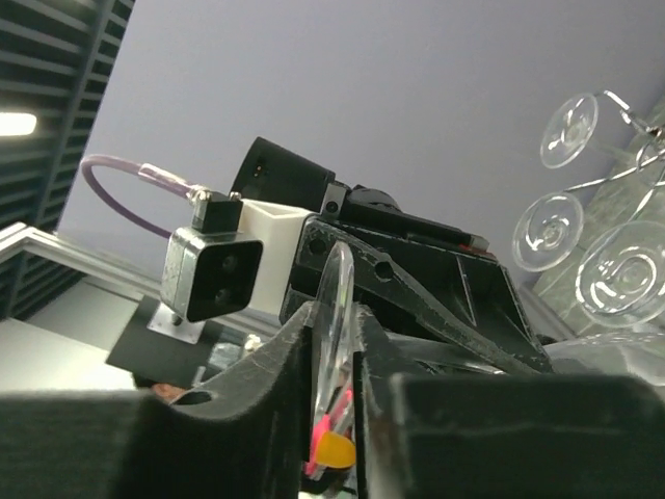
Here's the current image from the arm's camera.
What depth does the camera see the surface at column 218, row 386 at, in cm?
About 7.2 centimeters from the camera.

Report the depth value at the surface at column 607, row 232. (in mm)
I'd say 756 millimeters.

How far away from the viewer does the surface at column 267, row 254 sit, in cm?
That's 23.5 centimeters.

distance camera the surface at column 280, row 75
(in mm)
It's about 772 millimeters away.

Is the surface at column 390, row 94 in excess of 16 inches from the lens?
yes

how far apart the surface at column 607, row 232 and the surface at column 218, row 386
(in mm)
That's roughly 847 millimeters.

